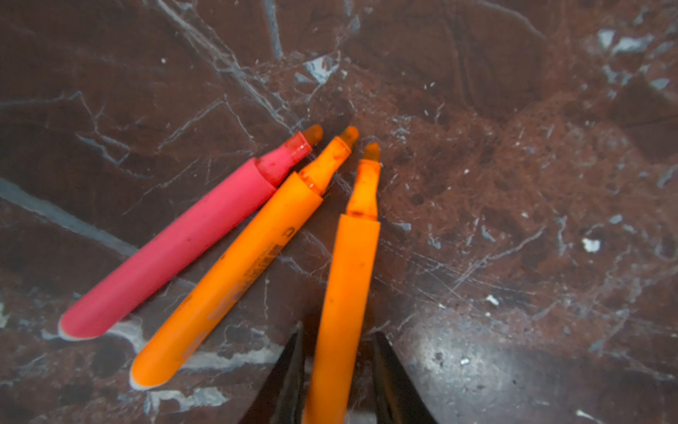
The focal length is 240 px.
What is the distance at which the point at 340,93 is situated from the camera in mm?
96

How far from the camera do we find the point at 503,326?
0.311 feet

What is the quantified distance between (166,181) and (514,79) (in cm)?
14.6

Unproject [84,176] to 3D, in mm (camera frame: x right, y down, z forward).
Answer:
(-109, -14, 103)

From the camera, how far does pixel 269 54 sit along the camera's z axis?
9.7 centimetres

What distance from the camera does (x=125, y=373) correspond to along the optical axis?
104 mm

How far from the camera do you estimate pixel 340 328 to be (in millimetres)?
78

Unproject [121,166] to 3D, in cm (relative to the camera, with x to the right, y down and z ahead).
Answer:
(-9.2, -1.8, 10.2)

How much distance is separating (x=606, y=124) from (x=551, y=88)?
0.024 m

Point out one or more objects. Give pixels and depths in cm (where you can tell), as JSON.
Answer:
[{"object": "pink pen", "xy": [172, 249], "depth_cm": 8.9}, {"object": "orange pen", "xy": [349, 275]}]

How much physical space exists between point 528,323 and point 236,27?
6.36 inches

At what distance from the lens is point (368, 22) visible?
94 mm

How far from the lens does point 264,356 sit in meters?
0.101

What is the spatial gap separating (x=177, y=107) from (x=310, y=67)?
5.8cm

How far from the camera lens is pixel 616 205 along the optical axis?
0.091 m
